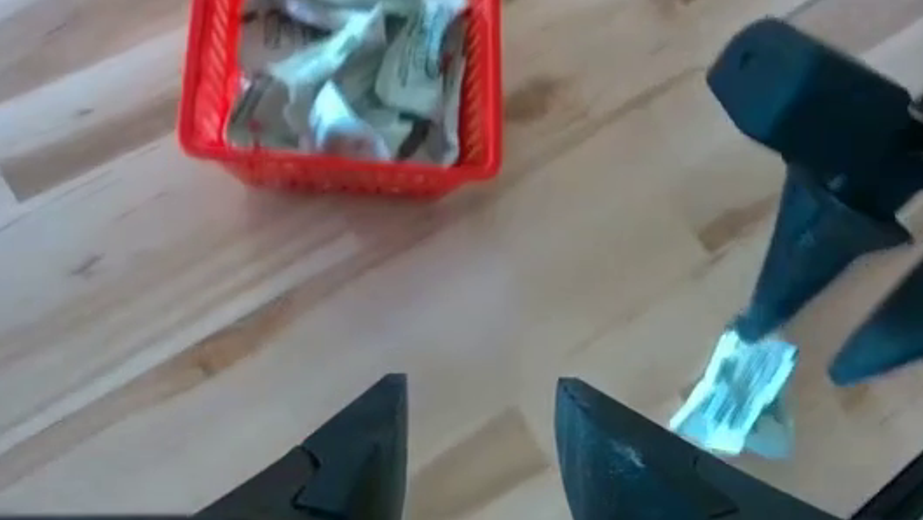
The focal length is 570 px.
If we cropped this photo down to only its right half, would the part of the bright red low-walled plastic basket at column 271, row 170 still be in it?
A. no
B. yes
A. no
Which vertical edge of the picture, right or left, is nearest to the bright red low-walled plastic basket at column 271, row 170?
A. left
B. right
A. left
